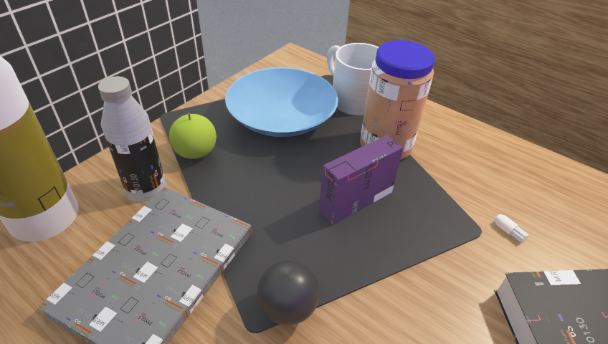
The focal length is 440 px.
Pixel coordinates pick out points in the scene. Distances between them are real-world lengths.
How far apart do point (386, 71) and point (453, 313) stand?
10.87 inches

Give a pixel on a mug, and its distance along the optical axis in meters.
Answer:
(351, 77), 0.633 meters

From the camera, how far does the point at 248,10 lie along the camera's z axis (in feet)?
9.104

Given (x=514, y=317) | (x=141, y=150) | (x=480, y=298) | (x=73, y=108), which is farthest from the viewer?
(x=73, y=108)

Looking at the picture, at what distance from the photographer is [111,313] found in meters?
0.414

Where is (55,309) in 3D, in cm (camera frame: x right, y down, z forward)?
(-23.5, 13.0, 41.5)

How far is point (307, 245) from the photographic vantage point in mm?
496

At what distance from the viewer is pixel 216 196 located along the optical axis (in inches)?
21.46

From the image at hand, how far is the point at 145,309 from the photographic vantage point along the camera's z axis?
0.418 meters

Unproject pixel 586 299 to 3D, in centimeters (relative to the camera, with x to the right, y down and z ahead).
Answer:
(27.3, 12.3, 42.4)

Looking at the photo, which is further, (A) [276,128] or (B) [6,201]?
(A) [276,128]

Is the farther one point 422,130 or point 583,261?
point 422,130

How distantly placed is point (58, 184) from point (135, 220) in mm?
89

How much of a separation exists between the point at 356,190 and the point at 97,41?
610 mm

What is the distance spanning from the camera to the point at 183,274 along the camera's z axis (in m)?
0.447

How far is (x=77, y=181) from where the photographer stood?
558 mm

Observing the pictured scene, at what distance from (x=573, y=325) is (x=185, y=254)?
0.383 metres

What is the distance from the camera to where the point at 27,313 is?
0.429 meters

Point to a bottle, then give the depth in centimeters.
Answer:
[130,140], 47.3 centimeters

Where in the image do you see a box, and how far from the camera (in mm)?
(358, 178), 489 mm

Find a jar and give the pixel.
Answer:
(397, 93)
